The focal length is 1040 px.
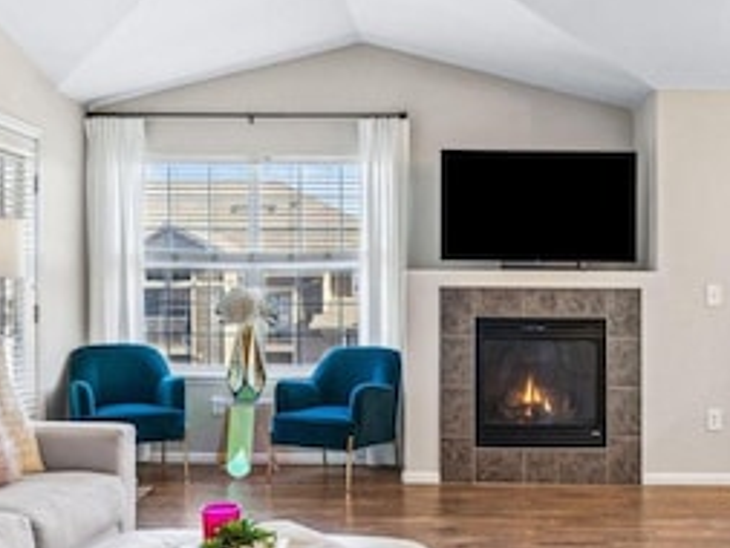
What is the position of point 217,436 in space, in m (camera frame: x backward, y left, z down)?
(-6.67, 0.96, 1.07)

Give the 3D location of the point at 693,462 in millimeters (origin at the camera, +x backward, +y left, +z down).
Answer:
(-5966, -1919, 1108)

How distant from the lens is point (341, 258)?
6776mm

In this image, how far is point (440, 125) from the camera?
6.72m

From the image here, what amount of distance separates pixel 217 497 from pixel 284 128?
2506mm

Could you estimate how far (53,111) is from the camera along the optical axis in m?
6.18

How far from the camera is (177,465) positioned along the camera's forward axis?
259 inches

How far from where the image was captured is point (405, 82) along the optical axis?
675 cm

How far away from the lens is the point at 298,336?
267 inches

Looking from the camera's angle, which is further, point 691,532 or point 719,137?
point 719,137

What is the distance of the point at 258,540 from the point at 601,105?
196 inches

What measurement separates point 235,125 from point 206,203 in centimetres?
54

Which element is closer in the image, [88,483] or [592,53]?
[88,483]

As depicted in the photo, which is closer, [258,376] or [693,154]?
[258,376]

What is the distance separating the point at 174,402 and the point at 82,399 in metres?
0.54

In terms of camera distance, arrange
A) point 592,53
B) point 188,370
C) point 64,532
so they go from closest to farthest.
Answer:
point 64,532 < point 592,53 < point 188,370

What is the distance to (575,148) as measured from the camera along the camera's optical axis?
262 inches

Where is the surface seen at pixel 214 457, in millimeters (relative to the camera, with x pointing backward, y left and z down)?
(-6695, 980, 1203)

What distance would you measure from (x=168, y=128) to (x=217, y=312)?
1241mm

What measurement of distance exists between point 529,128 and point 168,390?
280 cm

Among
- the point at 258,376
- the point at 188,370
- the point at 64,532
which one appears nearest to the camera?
the point at 64,532

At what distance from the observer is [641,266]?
6.33m

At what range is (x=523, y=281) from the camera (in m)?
6.11
